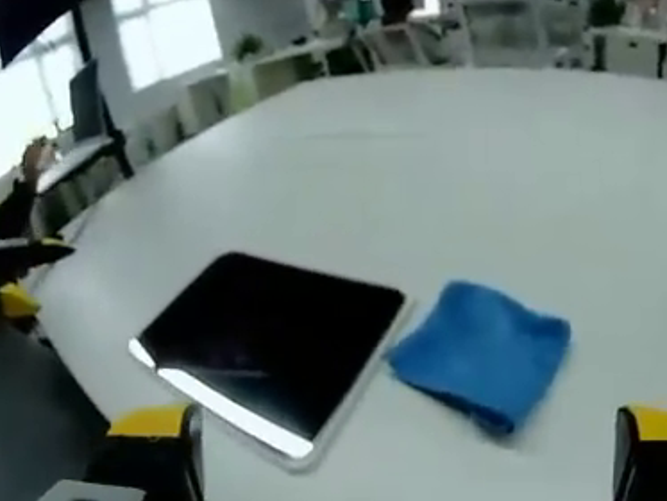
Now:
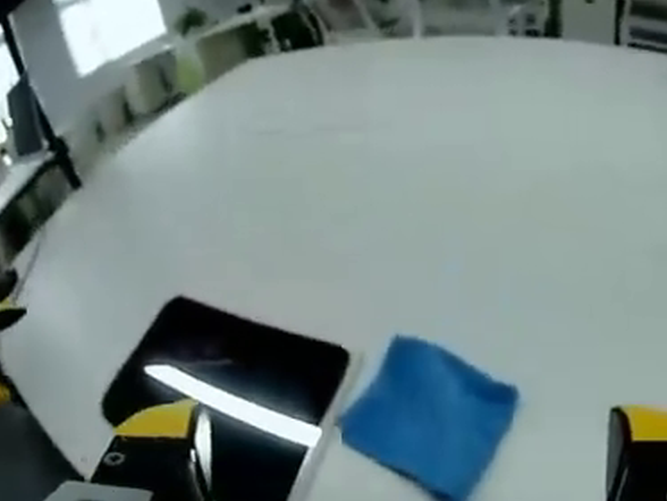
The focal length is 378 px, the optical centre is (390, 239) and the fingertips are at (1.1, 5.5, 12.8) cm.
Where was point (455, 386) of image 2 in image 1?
[508, 322]
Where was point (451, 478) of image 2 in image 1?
[504, 405]
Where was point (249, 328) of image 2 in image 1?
[300, 276]
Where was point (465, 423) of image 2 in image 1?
[518, 355]
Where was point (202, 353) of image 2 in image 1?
[248, 300]
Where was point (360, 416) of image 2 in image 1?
[410, 349]
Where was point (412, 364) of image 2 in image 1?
[465, 303]
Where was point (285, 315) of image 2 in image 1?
[338, 269]
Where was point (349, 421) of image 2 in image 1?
[399, 354]
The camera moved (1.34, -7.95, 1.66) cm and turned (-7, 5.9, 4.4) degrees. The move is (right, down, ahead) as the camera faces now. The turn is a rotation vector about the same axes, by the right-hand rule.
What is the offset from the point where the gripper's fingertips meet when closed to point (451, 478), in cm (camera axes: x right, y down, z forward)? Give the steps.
Match in image 1: (504, 405)
Lens distortion: too large to triangulate
Depth by eye ≈ 19.2 cm
Right of the camera ≈ 3.7 cm
Down from the camera ≈ 14.4 cm
Offset = (right, down, depth) - fingertips = (3.7, 14.4, 19.2) - (1.1, 5.5, 12.8) = (2.6, 8.9, 6.4) cm
Between the fingers? no
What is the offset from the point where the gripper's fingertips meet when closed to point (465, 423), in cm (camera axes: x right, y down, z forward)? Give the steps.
Match in image 1: (518, 355)
Lens distortion: too large to triangulate
Depth by eye ≈ 22.2 cm
Right of the camera ≈ 4.9 cm
Down from the camera ≈ 12.0 cm
Offset = (right, down, depth) - fingertips = (4.9, 12.0, 22.2) - (1.1, 5.5, 12.8) = (3.8, 6.5, 9.4) cm
Between the fingers? no
